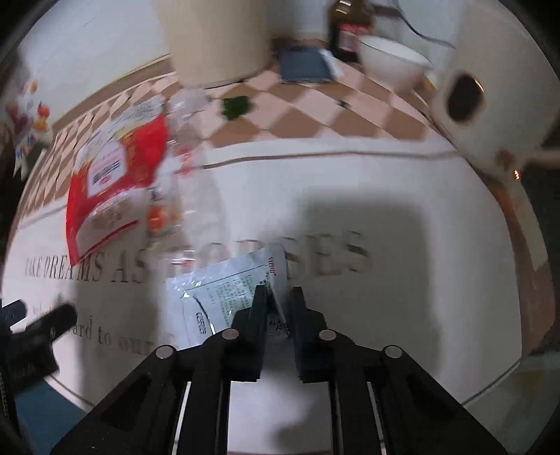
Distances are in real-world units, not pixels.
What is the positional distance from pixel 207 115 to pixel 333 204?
0.181 meters

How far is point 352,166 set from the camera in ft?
0.563

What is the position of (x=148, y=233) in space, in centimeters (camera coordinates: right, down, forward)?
(-11.0, 0.0, 15.7)

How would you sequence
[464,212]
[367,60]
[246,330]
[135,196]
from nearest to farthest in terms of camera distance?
[246,330]
[464,212]
[135,196]
[367,60]

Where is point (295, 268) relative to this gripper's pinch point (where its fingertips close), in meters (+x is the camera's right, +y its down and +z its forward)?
(0.008, -0.014, 0.012)

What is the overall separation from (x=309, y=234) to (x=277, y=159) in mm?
75

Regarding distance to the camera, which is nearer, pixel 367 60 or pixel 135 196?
pixel 135 196

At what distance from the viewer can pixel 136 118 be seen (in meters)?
0.196

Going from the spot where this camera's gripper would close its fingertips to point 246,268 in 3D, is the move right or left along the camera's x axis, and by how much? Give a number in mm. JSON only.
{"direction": "left", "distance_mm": 24}

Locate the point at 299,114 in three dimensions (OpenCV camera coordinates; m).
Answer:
(0.019, -0.128, 0.206)

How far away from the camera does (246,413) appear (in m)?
0.099

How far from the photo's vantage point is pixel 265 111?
0.212 meters

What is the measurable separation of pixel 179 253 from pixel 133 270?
4.7 centimetres

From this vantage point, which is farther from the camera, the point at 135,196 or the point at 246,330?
the point at 135,196

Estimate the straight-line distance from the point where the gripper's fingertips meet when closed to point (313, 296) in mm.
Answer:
20

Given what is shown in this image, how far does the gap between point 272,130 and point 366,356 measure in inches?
7.96

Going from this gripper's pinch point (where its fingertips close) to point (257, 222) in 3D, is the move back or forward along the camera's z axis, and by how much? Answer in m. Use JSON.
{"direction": "forward", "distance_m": 0.026}

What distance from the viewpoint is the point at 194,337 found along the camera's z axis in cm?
12.2

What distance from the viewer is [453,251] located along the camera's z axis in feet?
0.435

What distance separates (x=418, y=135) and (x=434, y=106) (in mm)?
72

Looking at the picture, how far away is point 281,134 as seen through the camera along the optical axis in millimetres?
194

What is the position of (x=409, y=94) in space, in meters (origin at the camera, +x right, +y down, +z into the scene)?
(0.186, -0.203, 0.222)

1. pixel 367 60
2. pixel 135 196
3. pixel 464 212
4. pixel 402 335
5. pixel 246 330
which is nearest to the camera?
pixel 246 330

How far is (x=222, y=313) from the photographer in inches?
4.97

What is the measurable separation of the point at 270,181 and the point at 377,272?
0.106m

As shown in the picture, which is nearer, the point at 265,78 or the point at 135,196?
the point at 135,196

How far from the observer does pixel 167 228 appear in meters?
0.157
